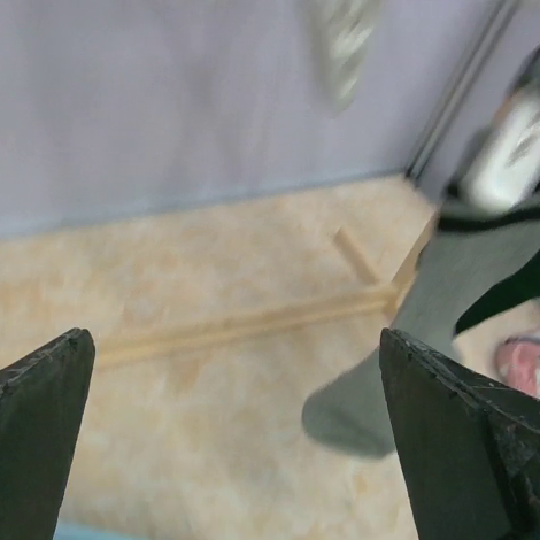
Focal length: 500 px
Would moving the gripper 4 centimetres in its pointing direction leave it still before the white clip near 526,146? yes
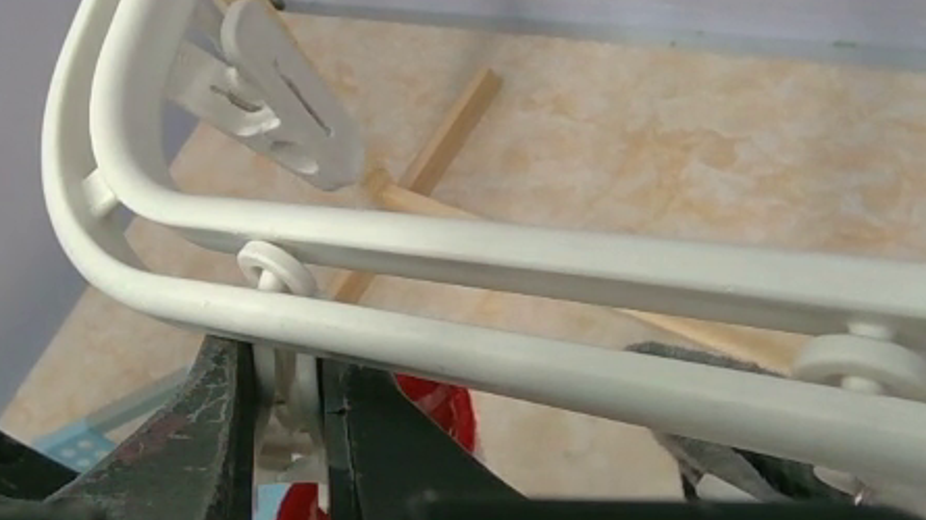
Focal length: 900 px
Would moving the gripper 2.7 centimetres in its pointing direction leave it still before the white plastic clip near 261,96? yes
